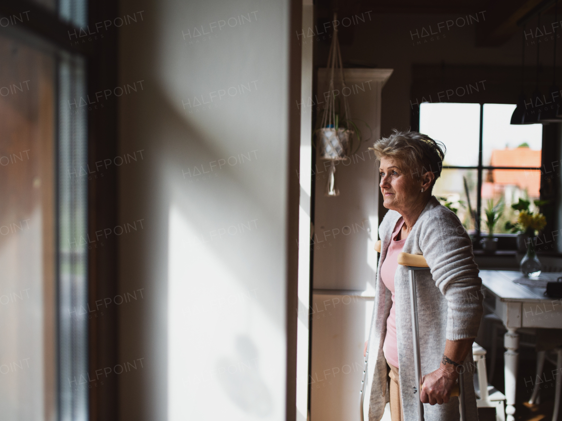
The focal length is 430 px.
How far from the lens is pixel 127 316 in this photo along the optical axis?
921 millimetres

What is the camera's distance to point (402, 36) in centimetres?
397

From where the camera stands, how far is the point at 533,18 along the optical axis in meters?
3.50

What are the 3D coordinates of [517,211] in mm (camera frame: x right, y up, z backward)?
(2278, -12, -4110)

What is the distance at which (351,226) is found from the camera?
2.55 m

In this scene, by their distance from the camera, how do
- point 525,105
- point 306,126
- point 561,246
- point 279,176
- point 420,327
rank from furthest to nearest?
point 561,246
point 525,105
point 306,126
point 420,327
point 279,176

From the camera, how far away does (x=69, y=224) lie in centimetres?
103

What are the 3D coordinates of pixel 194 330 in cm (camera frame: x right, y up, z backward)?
(-18, -26, -93)

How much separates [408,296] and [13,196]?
121 centimetres

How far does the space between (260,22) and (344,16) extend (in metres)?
2.44

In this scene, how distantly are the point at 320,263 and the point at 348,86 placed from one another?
1.05 m

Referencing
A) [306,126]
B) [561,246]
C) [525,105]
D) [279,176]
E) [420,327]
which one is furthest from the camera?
[561,246]

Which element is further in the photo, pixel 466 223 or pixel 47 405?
pixel 466 223

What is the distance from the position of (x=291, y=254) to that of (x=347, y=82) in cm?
183

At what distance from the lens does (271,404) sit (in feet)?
3.00

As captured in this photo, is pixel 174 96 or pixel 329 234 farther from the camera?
pixel 329 234

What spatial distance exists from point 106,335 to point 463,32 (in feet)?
13.7

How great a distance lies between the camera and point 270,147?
88cm

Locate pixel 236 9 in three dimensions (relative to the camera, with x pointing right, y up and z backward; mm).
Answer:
(-89, 407, -877)

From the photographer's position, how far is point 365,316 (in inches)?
96.9

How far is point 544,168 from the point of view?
4041 mm

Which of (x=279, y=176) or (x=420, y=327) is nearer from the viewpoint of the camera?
(x=279, y=176)

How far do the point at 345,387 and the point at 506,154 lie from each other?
9.42 ft
